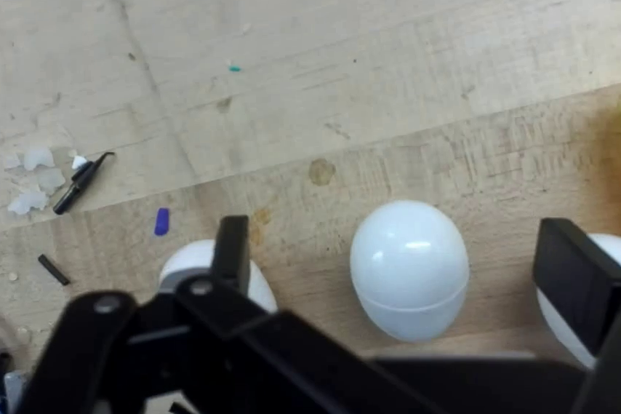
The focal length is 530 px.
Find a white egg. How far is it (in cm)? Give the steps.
Location: (409, 270)
Edges: (353, 288), (467, 253)
Span in the image = √((467 − 353)² + (288 − 253)²) = 119 px
Real span ≈ 4.3 cm
Depth = focal length × real span / span in the image = 530 × 4.3 / 119 = 19.2 cm
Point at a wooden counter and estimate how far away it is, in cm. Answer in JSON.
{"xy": [422, 50], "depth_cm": 22.6}
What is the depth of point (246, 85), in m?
0.244
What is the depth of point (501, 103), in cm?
22.2
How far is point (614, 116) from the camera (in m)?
0.214
